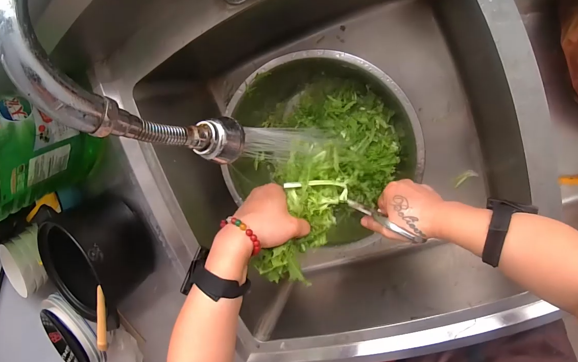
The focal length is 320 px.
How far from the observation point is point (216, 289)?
1.065 feet

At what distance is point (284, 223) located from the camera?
382 millimetres

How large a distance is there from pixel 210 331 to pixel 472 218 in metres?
0.314

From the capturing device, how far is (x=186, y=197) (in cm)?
60.7

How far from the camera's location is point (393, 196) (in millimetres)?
374

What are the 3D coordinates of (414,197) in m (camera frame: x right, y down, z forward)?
(0.151, 0.017, 0.358)

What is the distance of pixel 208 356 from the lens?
0.292 meters

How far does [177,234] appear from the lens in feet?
1.675

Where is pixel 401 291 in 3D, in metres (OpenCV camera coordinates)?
(0.210, 0.202, 0.533)

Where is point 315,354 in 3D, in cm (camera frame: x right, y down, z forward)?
(4.6, 31.2, 50.7)

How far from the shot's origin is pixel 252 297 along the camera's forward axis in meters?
0.612

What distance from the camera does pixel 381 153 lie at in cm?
55.6

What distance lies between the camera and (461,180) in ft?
1.913
